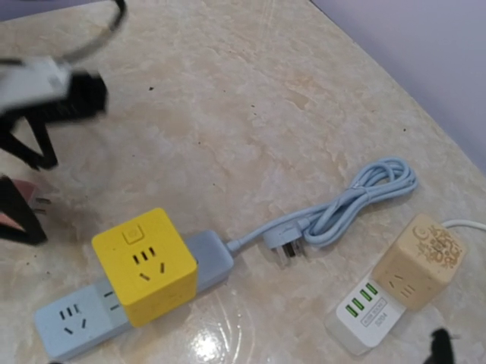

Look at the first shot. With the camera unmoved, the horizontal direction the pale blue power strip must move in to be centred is right.
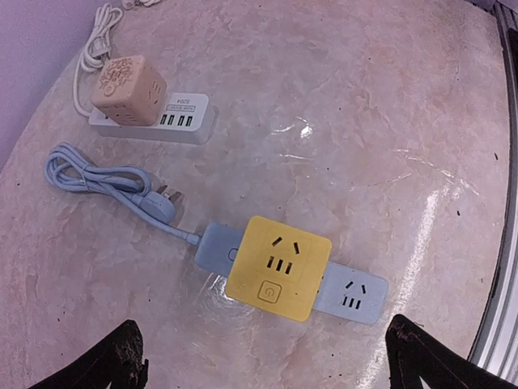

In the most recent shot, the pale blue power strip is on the right.
